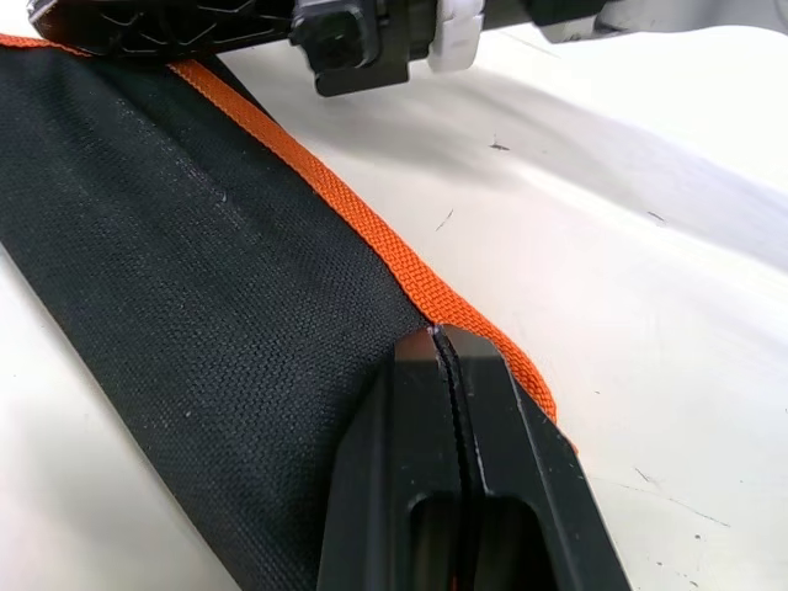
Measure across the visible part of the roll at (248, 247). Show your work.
True span ≈ 7.0 cm
Edges: (86, 365), (340, 181)
Span in pixels = √((340 - 86)² + (365 - 181)²) = 314 px
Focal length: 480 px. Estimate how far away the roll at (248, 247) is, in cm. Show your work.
Distance = focal length · true span / span in pixels = 480 · 7.0 / 314 = 10.7 cm
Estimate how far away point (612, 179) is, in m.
0.168
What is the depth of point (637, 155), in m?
0.181
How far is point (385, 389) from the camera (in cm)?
7.6
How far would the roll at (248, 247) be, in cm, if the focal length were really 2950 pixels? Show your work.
Distance = focal length · true span / span in pixels = 2950 · 7.0 / 314 = 65.8 cm
